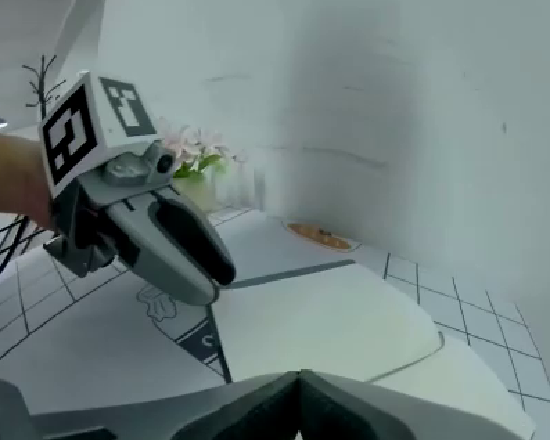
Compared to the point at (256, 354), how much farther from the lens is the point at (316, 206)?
Around 10.2 in.
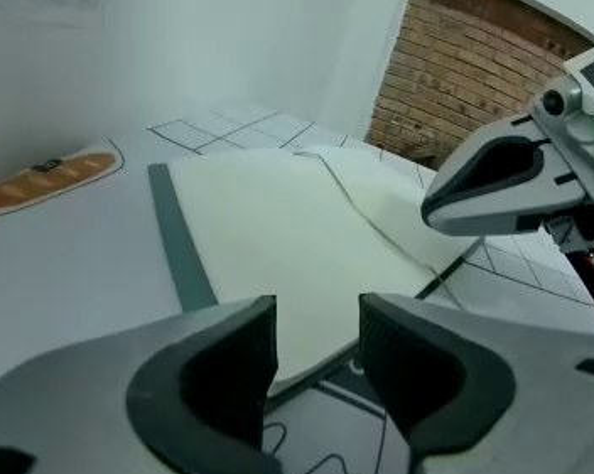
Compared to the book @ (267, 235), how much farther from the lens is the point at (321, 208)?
Around 1.7 in.
